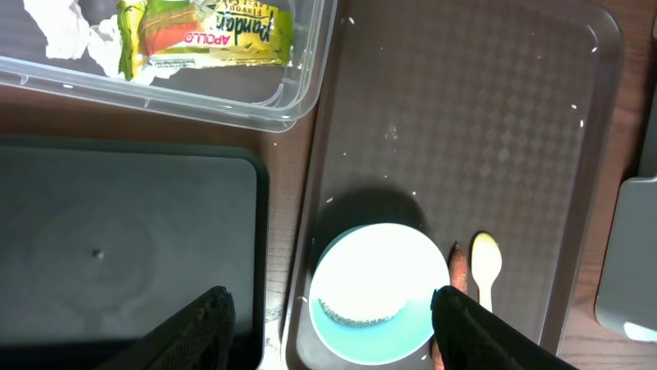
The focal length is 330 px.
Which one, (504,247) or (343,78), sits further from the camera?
(504,247)

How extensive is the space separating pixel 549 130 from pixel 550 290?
0.174m

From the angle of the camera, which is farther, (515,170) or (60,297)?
(515,170)

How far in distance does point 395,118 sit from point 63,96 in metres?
0.271

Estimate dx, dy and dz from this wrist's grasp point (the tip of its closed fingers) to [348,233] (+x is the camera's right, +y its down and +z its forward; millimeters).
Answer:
(15, 6, 178)

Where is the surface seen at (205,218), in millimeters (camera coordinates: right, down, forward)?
(-106, 28, 282)

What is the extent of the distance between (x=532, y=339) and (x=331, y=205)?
27.6cm

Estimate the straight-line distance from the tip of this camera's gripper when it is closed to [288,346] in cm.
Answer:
24.7

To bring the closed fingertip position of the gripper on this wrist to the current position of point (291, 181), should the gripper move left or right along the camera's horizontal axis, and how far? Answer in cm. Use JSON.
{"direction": "left", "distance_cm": 3.4}

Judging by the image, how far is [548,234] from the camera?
1.162 feet

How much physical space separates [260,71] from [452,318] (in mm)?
250

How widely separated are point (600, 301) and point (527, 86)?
0.258 meters

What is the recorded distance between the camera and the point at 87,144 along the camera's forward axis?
259 mm

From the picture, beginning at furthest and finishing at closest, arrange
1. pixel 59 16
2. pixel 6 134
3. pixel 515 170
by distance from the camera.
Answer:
pixel 515 170 > pixel 6 134 > pixel 59 16

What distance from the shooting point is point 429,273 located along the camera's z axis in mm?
298

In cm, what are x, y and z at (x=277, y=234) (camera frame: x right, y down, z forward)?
(-4.8, 4.4, 29.8)

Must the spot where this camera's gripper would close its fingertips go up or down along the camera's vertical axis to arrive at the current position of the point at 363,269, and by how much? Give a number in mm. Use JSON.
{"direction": "down", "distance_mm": 44}

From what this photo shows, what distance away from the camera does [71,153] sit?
257 millimetres

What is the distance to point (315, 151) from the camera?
0.967 ft

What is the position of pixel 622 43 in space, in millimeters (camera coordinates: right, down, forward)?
(296, -143, 335)

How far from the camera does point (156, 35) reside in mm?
224

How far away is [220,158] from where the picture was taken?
11.01 inches

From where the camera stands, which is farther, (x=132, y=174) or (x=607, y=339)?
(x=607, y=339)

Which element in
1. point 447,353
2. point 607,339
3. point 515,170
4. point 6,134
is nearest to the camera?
point 447,353

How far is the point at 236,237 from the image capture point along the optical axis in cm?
28.9

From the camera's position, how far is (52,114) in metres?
0.254

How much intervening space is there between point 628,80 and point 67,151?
544 millimetres
